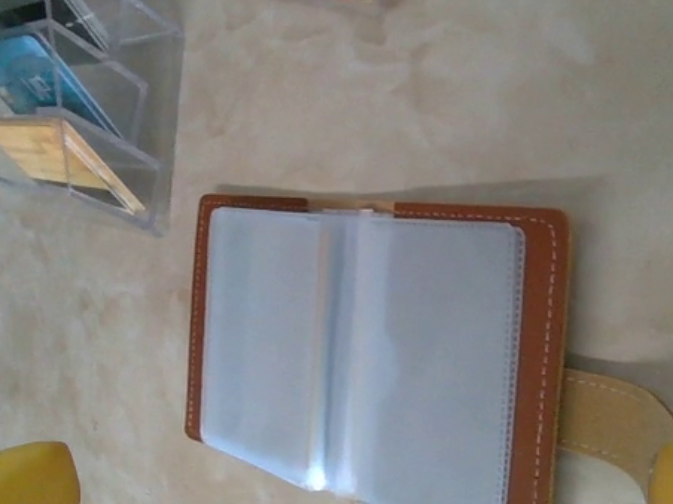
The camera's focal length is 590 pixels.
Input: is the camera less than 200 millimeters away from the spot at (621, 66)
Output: yes
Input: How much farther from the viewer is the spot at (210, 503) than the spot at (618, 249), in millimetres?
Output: 111 millimeters
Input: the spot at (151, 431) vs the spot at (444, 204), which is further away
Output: the spot at (151, 431)
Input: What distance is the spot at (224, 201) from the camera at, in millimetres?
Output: 241 millimeters
